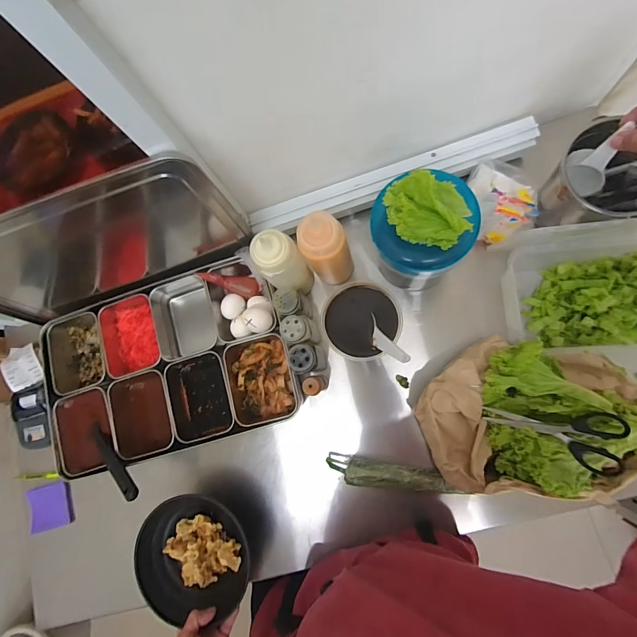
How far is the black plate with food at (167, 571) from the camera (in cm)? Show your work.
Endpoints: (180, 495), (180, 628)
Real size ≈ 21.0 cm
Size in the image = 628 - 495 = 133 px
Focal length ≈ 350 px
Distance = focal length * real size / size in the image = 350 * 21.0 / 133 = 55.3 cm
